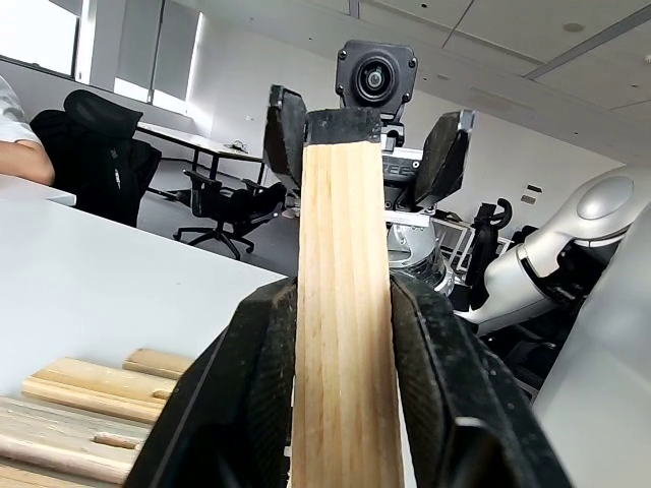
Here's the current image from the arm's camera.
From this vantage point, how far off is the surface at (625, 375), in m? 0.176 meters.
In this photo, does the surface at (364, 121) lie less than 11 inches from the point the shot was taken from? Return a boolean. True
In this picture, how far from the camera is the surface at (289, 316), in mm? 81 millimeters.
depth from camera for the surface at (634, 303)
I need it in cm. 17.9 centimeters.
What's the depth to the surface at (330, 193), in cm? 10.4 centimeters.
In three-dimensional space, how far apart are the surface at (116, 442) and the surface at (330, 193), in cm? 24.3 centimeters.
